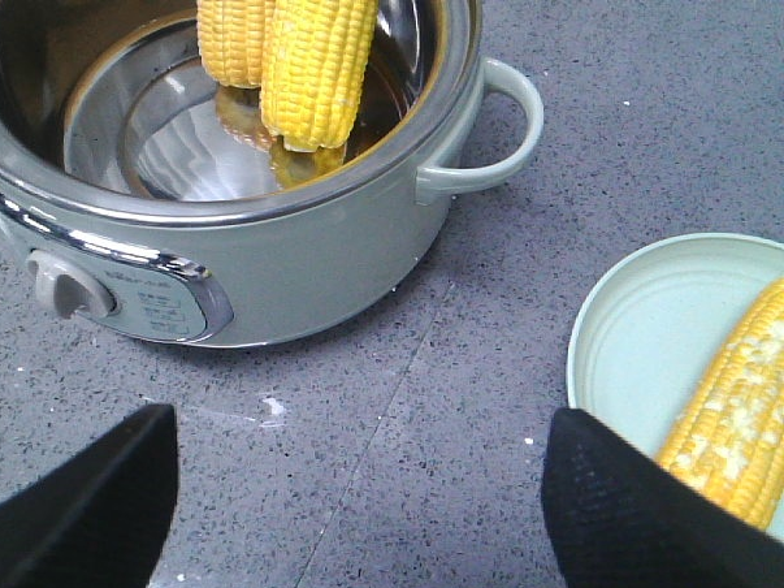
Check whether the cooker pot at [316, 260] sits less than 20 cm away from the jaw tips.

yes

